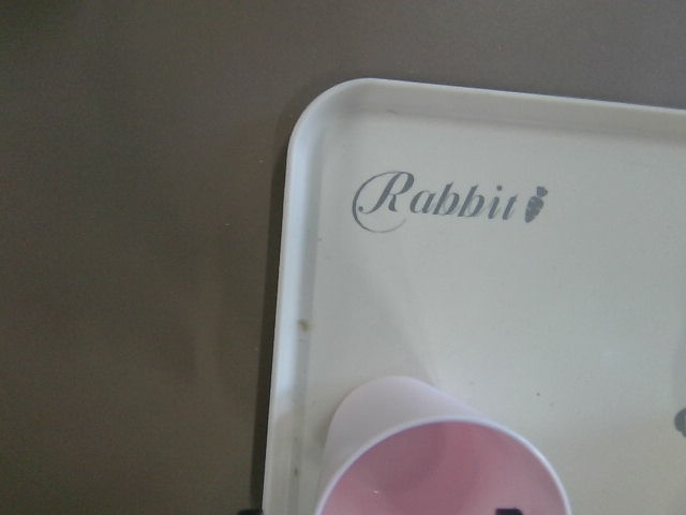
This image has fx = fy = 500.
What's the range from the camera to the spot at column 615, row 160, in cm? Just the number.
23.0
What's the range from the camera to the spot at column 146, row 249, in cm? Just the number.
21.4
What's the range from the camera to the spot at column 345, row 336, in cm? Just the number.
22.2
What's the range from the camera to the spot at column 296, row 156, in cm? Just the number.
20.9
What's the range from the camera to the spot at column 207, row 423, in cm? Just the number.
21.8
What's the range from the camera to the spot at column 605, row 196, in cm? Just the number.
23.0
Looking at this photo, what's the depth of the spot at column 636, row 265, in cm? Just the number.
23.2
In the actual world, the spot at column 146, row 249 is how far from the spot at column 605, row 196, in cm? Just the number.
20.8
